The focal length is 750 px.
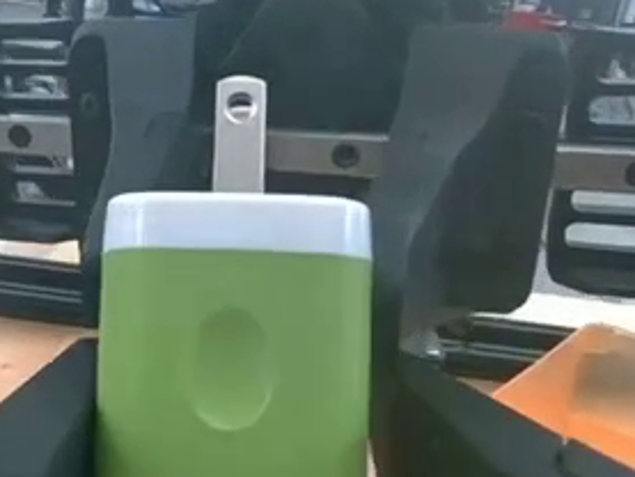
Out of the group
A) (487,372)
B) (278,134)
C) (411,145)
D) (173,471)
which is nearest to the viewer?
(173,471)

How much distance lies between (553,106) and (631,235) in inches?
2.05

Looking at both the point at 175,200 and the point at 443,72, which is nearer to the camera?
the point at 175,200

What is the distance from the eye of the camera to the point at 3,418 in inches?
2.85

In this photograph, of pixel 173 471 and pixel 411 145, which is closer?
pixel 173 471

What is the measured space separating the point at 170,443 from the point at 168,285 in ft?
0.06

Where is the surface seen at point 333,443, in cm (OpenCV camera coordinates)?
(0.1, 2.2, 8.2)

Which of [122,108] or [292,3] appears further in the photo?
[292,3]

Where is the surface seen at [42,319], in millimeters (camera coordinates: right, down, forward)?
(-204, 60, 530)

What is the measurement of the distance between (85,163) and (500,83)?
0.10m

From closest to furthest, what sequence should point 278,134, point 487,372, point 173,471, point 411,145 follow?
1. point 173,471
2. point 411,145
3. point 278,134
4. point 487,372

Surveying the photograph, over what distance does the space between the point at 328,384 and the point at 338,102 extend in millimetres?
103

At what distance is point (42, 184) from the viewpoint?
0.649ft

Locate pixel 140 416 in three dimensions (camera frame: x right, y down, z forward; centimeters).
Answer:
(-1.9, 1.9, 8.0)

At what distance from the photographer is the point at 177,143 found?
135mm

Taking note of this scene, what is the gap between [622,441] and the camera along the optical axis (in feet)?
1.71

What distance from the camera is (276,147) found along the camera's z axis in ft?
0.57

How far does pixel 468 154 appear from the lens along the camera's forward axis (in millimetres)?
136

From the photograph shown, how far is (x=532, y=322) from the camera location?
645 millimetres

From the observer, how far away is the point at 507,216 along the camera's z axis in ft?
0.52

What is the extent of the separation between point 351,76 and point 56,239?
9.1cm

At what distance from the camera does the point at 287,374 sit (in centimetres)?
8.2

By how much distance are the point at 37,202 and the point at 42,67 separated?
0.04 meters
